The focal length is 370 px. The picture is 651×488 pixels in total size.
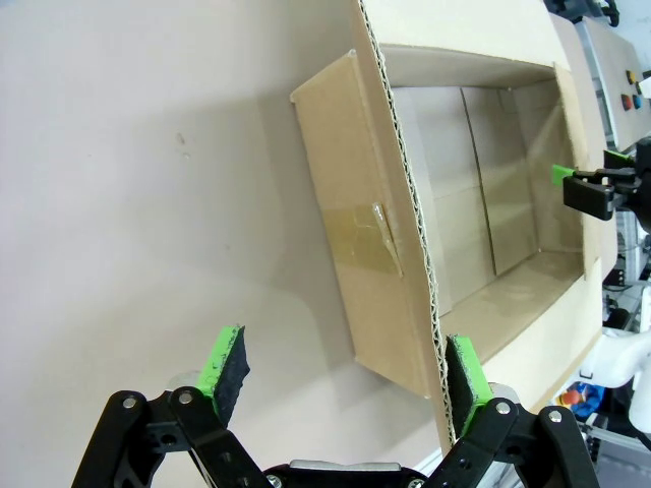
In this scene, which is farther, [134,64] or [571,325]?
[571,325]

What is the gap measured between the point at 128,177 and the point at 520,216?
456 millimetres

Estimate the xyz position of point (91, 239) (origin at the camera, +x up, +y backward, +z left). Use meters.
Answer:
(0.017, -0.226, 0.175)

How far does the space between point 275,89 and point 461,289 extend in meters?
0.283

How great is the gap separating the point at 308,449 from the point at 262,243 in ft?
0.638

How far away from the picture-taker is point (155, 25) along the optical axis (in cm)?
24.0

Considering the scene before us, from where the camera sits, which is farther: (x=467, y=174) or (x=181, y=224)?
(x=467, y=174)

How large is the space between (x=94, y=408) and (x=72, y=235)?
13.0 cm

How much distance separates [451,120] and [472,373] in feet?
1.124

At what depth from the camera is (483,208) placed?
408 millimetres

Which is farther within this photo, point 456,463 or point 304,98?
point 304,98

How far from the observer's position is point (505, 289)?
0.393m

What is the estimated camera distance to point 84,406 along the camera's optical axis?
0.218 m

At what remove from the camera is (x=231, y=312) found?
0.280 meters

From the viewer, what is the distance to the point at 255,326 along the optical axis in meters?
0.291

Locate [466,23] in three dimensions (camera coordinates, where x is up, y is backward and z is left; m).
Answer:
(0.197, -0.244, -0.110)

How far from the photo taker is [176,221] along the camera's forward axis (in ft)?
0.850

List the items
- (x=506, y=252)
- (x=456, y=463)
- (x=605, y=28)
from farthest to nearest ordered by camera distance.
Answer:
(x=605, y=28) → (x=506, y=252) → (x=456, y=463)

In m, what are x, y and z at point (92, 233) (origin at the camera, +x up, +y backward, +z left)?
(0.022, -0.227, 0.175)

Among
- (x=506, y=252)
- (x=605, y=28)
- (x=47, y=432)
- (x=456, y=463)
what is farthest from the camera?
(x=605, y=28)

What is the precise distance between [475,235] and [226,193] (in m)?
0.278

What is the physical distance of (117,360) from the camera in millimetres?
234

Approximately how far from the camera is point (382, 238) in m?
0.246
